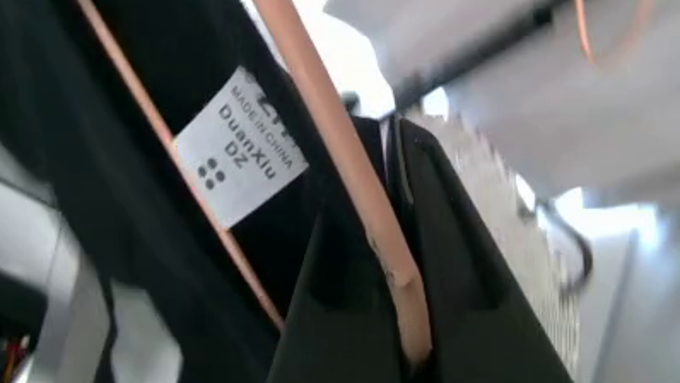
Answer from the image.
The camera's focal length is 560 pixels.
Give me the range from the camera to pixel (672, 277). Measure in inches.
Close to 53.6 inches.
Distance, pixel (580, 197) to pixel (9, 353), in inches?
It comes to 49.9 inches.
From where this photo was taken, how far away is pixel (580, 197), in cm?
About 141.9 centimeters.
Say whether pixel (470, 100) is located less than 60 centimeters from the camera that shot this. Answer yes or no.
No.
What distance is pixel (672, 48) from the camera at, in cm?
It's about 91.5 centimeters away.
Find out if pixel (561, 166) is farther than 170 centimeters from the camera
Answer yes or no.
No.
